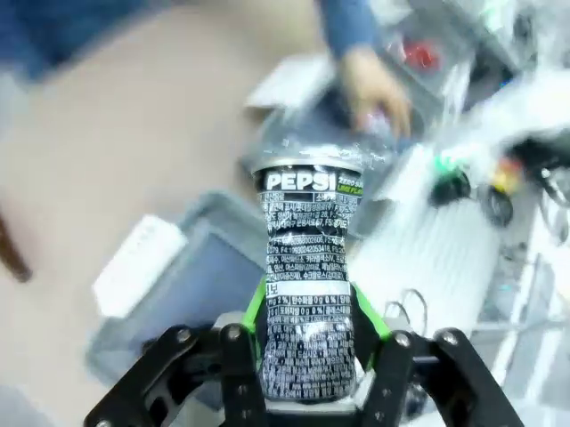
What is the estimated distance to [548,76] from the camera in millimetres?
503

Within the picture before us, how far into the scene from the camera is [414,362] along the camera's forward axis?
96 millimetres

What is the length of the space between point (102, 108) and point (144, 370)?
49.4 centimetres

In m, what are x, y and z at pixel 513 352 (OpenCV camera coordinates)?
(0.600, 0.354, 0.645)

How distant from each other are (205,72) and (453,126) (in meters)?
0.66

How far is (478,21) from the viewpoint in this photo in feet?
4.08

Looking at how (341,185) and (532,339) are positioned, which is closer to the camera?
(341,185)

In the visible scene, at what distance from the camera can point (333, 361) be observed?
0.12m

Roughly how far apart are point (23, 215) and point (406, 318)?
2.574 feet

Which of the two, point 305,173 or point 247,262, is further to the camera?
point 247,262

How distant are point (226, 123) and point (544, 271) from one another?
3.198 ft

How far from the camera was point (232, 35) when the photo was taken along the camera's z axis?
54.9cm

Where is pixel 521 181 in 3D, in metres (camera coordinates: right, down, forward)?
(0.830, -0.127, 0.918)

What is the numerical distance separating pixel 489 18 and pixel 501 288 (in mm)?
1370

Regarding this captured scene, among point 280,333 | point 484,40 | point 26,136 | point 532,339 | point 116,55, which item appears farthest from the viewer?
point 484,40

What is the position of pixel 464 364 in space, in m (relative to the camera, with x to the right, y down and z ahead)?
(0.058, 0.047, 0.086)

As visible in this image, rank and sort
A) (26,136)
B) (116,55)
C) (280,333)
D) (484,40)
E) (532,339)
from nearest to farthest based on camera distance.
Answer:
(280,333) < (26,136) < (116,55) < (532,339) < (484,40)

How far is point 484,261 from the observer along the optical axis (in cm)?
81.8

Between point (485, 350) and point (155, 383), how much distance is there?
892 mm

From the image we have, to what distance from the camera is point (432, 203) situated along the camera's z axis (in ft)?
2.58

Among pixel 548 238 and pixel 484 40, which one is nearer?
pixel 548 238

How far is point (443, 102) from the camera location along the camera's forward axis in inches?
21.92

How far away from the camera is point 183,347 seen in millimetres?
99
